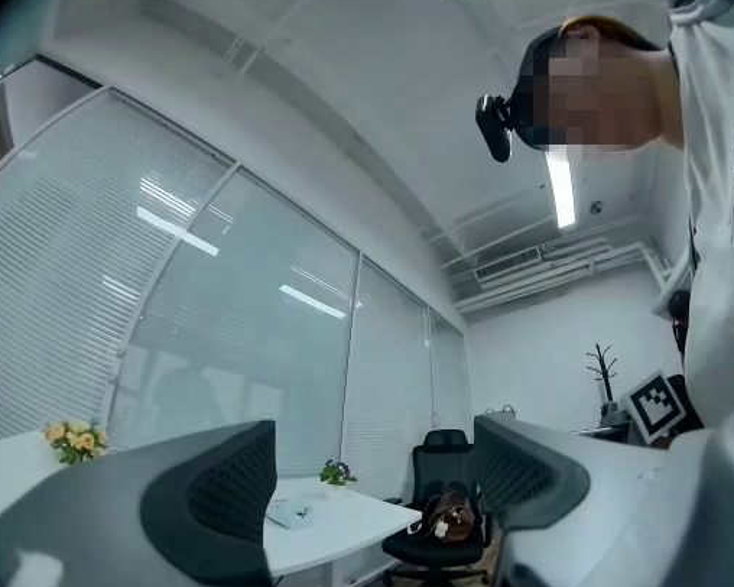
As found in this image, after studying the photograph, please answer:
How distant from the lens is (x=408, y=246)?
250.6cm

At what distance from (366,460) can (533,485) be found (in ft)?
4.678

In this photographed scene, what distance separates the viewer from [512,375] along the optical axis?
2.441 metres

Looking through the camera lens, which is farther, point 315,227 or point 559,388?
point 559,388

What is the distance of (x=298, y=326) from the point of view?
45.12 inches

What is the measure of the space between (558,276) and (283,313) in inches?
126.08

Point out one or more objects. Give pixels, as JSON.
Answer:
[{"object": "pouch", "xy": [289, 513]}]

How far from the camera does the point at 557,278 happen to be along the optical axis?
7.538 feet

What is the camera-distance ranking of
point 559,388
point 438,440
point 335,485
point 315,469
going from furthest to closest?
point 559,388 → point 438,440 → point 315,469 → point 335,485

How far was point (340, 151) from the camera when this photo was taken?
2.110 m

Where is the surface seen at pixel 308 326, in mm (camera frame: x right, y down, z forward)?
(-329, 179, 1193)

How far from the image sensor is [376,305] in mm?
1713

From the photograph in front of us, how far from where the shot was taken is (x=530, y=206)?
2.253 metres

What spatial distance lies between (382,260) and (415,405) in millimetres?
1300

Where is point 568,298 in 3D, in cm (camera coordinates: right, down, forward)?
(289.2, 0.7, 241.8)

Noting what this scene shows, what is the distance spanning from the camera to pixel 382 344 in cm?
159.6

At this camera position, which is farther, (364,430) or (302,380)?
(364,430)

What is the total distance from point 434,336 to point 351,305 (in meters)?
1.218
